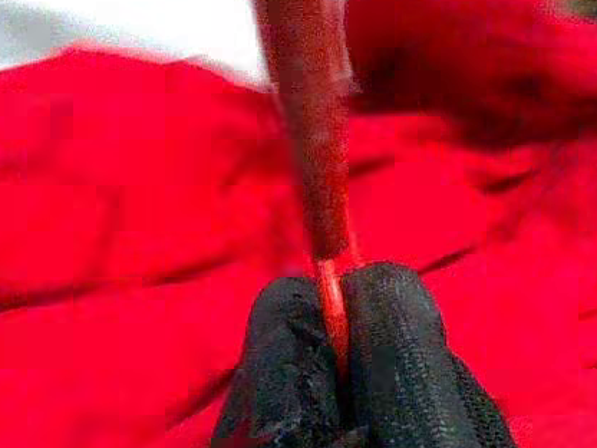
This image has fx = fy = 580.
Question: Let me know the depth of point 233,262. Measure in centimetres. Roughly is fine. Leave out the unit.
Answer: 21

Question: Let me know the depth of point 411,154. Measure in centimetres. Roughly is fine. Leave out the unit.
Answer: 25

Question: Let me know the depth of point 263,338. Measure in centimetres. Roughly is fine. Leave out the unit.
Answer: 7

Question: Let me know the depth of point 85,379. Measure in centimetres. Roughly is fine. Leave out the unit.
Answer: 16

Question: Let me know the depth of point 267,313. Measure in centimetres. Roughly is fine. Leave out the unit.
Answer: 8

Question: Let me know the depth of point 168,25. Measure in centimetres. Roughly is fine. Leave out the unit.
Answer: 32

